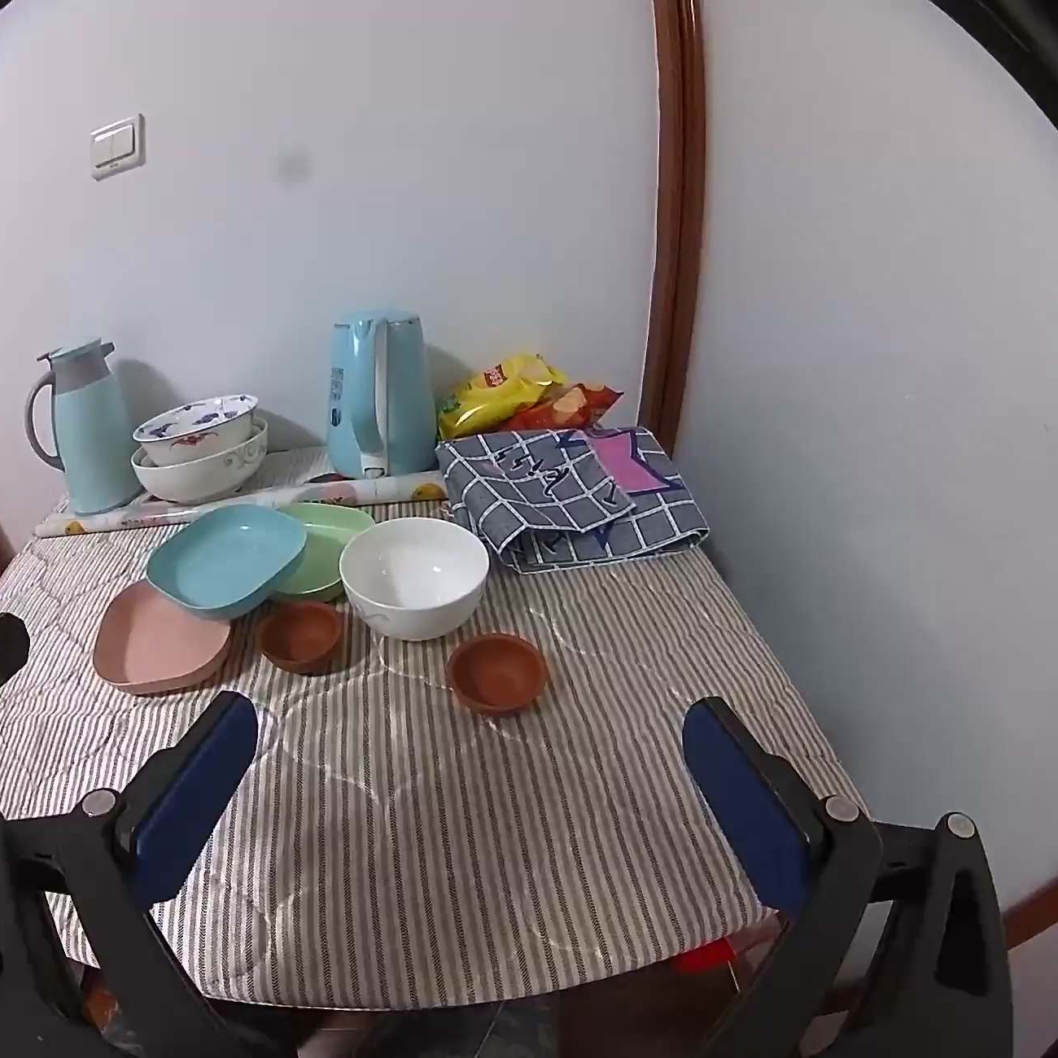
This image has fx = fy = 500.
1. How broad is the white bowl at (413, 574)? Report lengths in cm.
approximately 11.7 centimetres
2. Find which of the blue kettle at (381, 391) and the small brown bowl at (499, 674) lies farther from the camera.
the blue kettle
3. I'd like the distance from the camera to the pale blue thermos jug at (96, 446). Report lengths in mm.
approximately 530 millimetres
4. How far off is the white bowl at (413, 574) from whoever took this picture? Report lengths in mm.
approximately 449 millimetres
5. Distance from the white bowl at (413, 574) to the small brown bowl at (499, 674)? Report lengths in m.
approximately 0.126 metres
